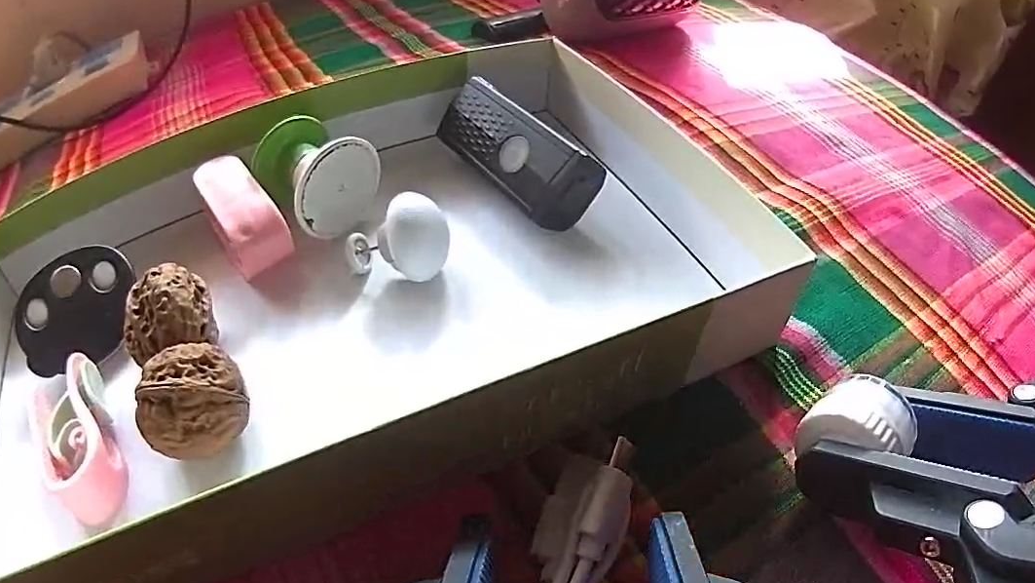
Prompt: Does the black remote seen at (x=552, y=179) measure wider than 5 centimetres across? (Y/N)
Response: N.

